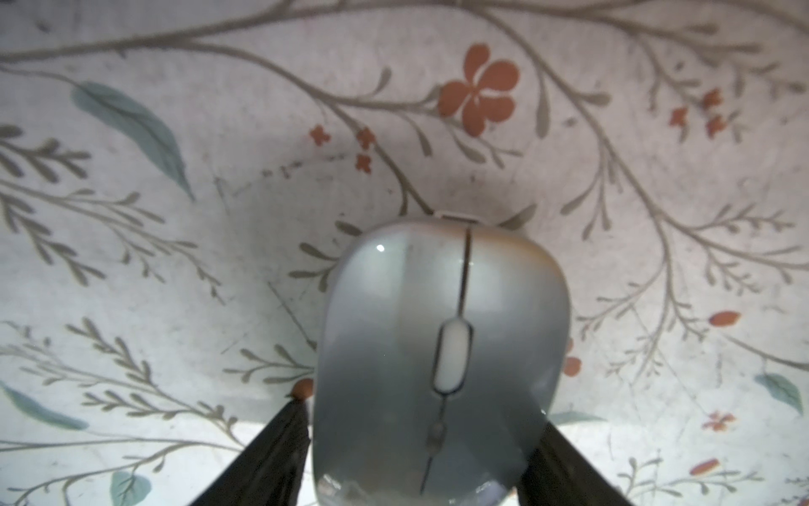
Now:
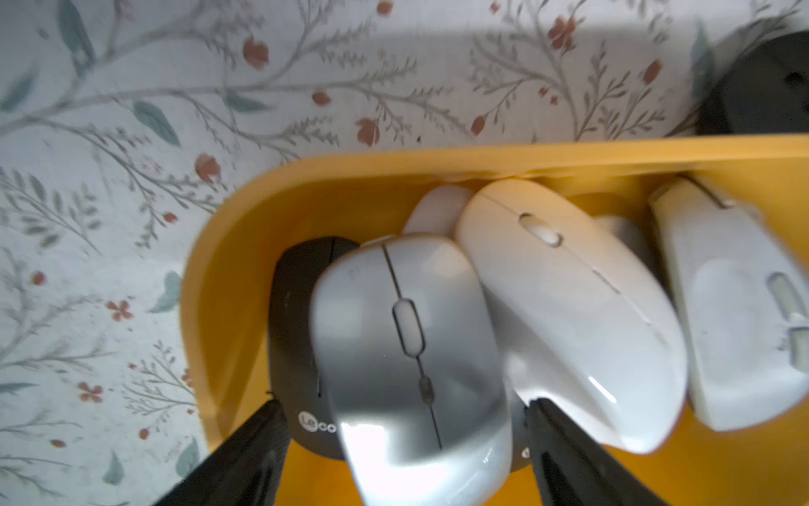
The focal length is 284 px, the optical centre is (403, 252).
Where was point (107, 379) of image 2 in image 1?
out of view
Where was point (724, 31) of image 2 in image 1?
out of view
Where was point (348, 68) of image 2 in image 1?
out of view
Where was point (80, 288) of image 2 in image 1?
out of view
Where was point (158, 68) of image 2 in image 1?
out of view
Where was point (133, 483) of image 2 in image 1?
out of view
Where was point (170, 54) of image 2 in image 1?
out of view
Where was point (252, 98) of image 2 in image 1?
out of view
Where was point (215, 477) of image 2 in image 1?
on the gripper
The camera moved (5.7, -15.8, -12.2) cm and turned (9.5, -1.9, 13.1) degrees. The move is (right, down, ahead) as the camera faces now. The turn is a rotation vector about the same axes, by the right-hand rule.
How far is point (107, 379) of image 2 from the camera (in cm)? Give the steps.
In image 1: out of view, so can't triangulate
Depth by eye: about 15.7 cm
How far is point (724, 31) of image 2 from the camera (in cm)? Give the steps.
In image 1: out of view, so can't triangulate
Depth by eye: about 12.9 cm
